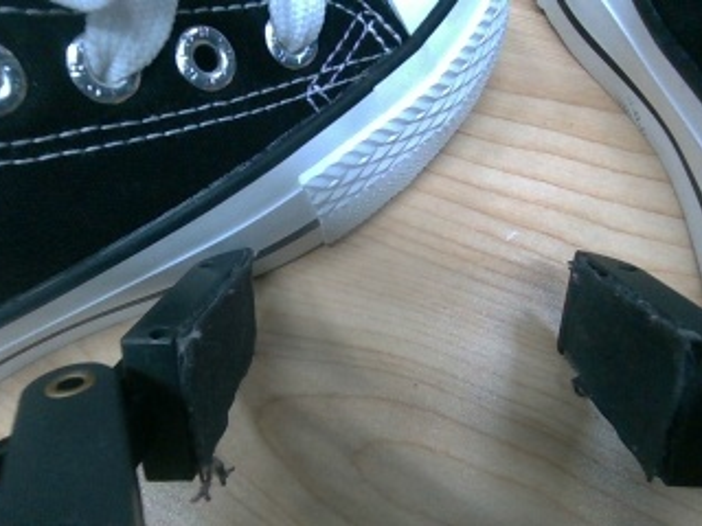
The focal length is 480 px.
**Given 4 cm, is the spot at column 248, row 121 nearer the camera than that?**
No

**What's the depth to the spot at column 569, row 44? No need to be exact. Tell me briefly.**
Around 15 cm.

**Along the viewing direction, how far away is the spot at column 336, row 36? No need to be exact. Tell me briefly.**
Maybe 10 cm.

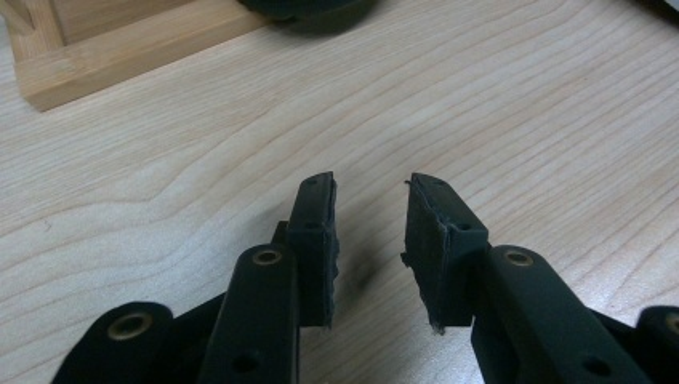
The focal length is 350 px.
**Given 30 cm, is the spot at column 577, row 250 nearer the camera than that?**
Yes

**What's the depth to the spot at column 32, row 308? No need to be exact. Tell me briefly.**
Around 11 cm.

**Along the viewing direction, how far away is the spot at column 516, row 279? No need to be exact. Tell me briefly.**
Maybe 6 cm.

